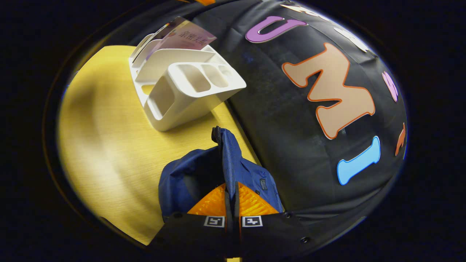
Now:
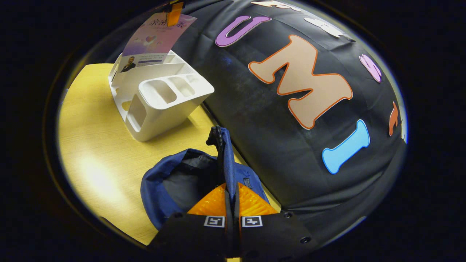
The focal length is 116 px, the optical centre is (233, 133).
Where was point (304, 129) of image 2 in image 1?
[326, 138]
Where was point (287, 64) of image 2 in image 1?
[320, 71]
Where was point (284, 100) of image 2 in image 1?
[313, 107]
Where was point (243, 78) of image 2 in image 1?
[274, 78]
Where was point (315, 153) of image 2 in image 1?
[332, 163]
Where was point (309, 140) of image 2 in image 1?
[329, 150]
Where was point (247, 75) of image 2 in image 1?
[278, 75]
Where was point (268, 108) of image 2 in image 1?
[296, 112]
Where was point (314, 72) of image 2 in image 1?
[344, 84]
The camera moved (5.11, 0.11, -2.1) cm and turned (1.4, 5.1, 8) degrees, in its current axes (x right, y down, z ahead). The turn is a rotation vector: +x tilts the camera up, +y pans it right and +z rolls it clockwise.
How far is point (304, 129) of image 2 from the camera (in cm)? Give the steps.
In image 1: (326, 138)
Lens distortion: too large to triangulate
Depth by eye ≈ 40.2 cm
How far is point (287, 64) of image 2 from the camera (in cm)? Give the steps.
In image 1: (320, 71)
Lens distortion: too large to triangulate
Depth by eye ≈ 32.5 cm
